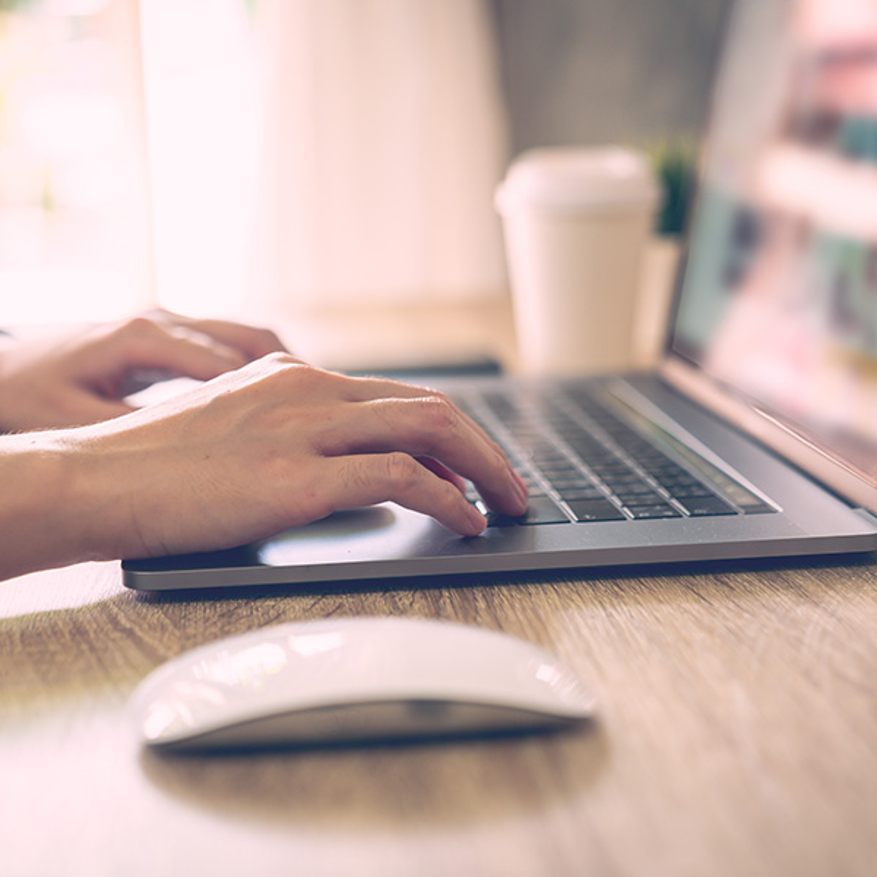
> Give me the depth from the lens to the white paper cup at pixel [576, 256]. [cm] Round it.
82cm
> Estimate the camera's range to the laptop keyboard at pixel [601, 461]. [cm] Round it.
56cm
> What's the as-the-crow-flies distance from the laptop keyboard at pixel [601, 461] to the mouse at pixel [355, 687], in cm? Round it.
22cm
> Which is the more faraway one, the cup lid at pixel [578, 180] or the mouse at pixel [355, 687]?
The cup lid
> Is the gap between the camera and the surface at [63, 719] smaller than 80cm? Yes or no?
Yes
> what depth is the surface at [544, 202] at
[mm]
810mm
